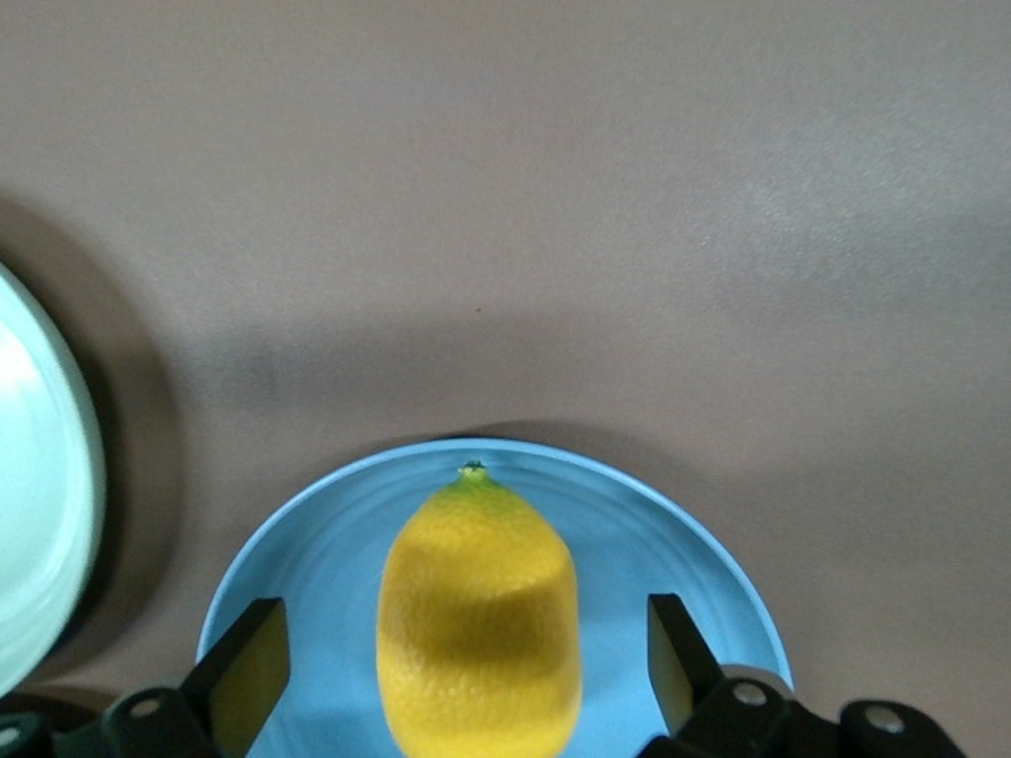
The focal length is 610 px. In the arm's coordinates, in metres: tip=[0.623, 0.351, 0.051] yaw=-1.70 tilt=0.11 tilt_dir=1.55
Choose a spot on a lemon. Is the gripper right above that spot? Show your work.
Lemon: pixel (479, 670)
Going straight down, the gripper lands at: (469, 603)
Error right in the image ≈ 0.004 m
Error up in the image ≈ -0.010 m
Image right, in the arm's axes = (cos(yaw), sin(yaw)) = (cos(-1.70), sin(-1.70)) = (-0.129, -0.992)
Image up, in the arm's axes = (-sin(yaw), cos(yaw)) = (0.992, -0.129)
Move = error right · image right + error up · image up = 0.004 · (-0.129, -0.992) + (-0.010) · (0.992, -0.129) = (-0.010, -0.003) m
New position = tip + move = (0.623, 0.351) + (-0.010, -0.003) = (0.613, 0.348) m
Length of the move = √((-0.010)² + (-0.003)²) = 0.010 m
Lined up (within 0.02 m)? 0.010 < 0.02, so yes
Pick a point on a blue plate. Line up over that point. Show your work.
Blue plate: pixel (318, 553)
Going straight down, the gripper lands at: (469, 603)
Error right in the image ≈ -0.055 m
Error up in the image ≈ 0.000 m
Image right, in the arm's axes = (cos(yaw), sin(yaw)) = (cos(-1.70), sin(-1.70)) = (-0.129, -0.992)
Image up, in the arm's axes = (-sin(yaw), cos(yaw)) = (0.992, -0.129)
Move = error right · image right + error up · image up = -0.055 · (-0.129, -0.992) + 0.000 · (0.992, -0.129) = (0.007, 0.055) m
New position = tip + move = (0.623, 0.351) + (0.007, 0.055) = (0.630, 0.406) m
Length of the move = √(0.007² + 0.055²) = 0.055 m
Already lined up (within 0.02 m)? 0.055 ≥ 0.02, so no
